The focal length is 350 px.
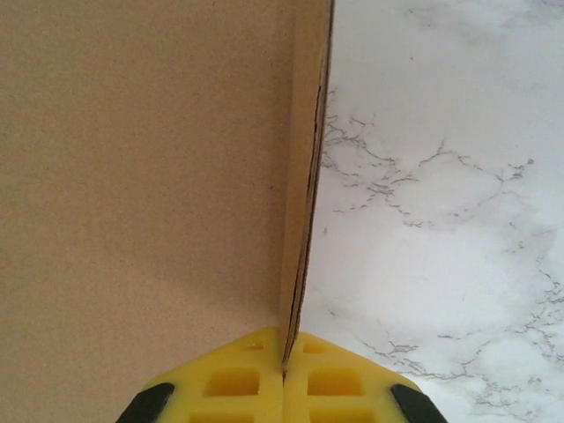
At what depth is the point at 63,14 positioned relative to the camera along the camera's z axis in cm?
14.6

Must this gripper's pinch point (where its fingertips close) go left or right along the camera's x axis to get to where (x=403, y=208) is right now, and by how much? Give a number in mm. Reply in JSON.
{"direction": "right", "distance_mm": 65}

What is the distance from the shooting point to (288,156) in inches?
6.35

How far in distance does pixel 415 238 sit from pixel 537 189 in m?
0.076

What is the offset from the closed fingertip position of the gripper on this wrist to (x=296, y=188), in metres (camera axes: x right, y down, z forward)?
(0.006, -0.048, 0.069)

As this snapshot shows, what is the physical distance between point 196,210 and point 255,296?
1.94 inches

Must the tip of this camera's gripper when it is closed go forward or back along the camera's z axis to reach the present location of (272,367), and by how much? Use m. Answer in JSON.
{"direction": "back", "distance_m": 0.021}

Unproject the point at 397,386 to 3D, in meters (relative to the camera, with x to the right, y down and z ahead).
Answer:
(0.021, 0.031, 0.063)

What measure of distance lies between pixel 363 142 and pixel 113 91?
0.120m

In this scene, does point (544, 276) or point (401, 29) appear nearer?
point (401, 29)

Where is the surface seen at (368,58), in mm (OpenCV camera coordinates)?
(44, -78, 173)

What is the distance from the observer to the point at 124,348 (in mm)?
163

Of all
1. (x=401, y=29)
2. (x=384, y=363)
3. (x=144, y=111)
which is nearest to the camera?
(x=144, y=111)

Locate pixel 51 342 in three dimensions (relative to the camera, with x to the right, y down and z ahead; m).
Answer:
(-0.109, 0.060, 0.162)

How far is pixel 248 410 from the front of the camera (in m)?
0.060

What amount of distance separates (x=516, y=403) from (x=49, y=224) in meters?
0.282

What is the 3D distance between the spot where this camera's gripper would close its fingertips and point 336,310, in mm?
103

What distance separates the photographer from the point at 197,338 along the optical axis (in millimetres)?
165

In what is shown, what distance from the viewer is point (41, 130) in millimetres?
150

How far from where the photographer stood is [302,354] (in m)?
0.077

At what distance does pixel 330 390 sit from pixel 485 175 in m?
0.166

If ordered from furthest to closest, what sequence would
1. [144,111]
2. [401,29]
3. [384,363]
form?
[384,363] > [401,29] > [144,111]

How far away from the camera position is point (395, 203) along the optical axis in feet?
0.609

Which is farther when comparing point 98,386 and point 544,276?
point 544,276

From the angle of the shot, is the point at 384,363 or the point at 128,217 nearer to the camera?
the point at 128,217

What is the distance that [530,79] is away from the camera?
18.4 centimetres

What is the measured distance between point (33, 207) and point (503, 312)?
0.838 ft
